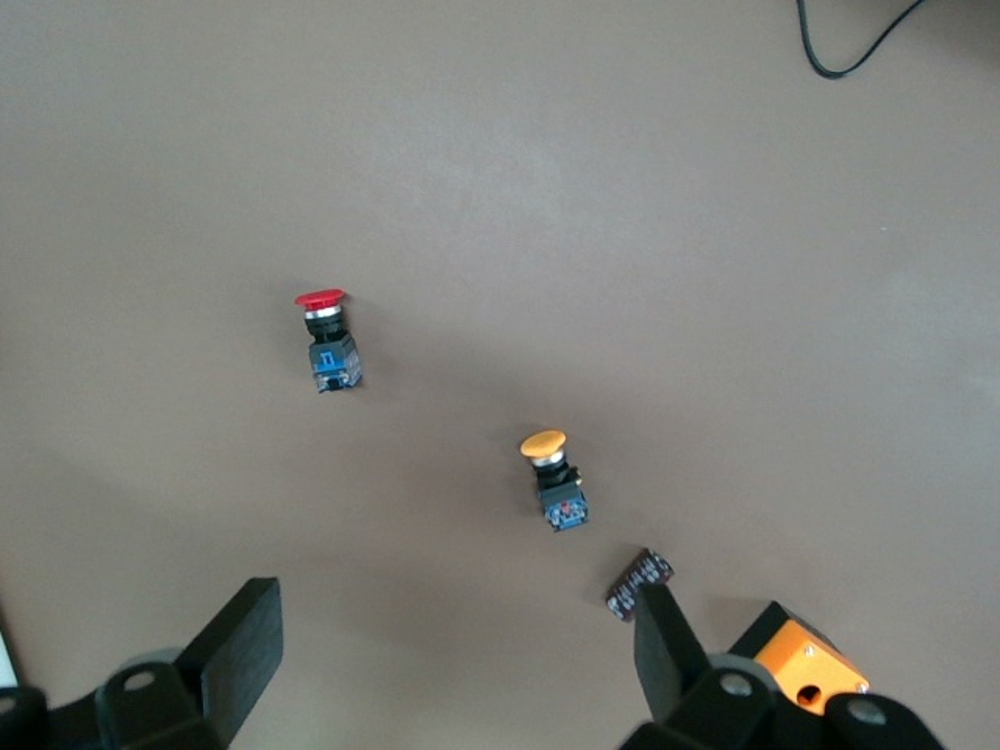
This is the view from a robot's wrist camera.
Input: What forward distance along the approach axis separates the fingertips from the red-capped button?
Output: 31.5 centimeters.
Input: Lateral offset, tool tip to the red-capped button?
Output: Left: 13.0 centimeters.
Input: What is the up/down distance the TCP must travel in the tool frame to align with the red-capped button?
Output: Up: 8.3 centimeters.
